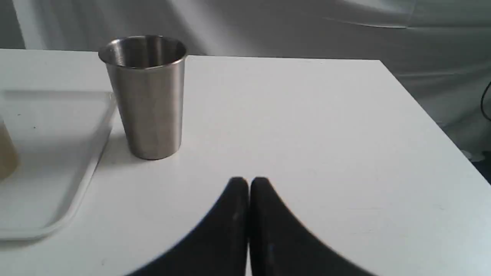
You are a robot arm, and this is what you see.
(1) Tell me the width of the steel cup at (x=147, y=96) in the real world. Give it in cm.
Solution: 7.0
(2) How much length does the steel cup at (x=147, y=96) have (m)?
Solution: 0.135
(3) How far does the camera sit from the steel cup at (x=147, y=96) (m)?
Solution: 0.335
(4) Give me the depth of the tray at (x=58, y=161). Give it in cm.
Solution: 37.3
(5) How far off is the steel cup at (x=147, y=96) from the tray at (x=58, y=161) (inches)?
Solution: 5.2
